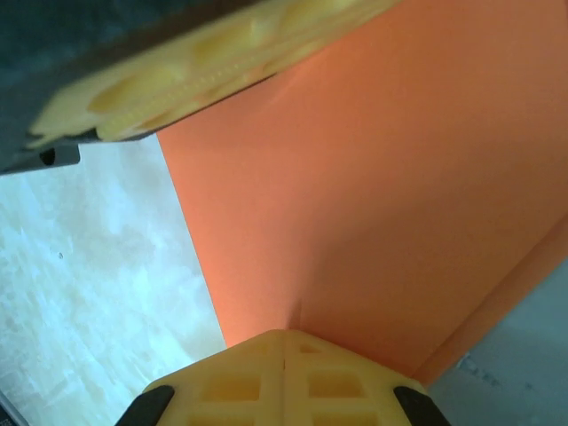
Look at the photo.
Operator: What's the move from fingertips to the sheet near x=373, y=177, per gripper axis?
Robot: right: 0.018 metres, up: 0.048 metres, back: 0.001 metres
